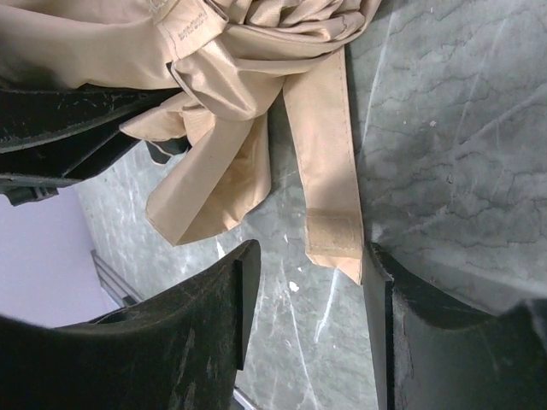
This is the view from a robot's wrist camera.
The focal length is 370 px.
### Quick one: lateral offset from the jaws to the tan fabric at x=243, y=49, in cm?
2.0 centimetres to the left, approximately.

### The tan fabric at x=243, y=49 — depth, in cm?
Somewhere near 11.3 centimetres.

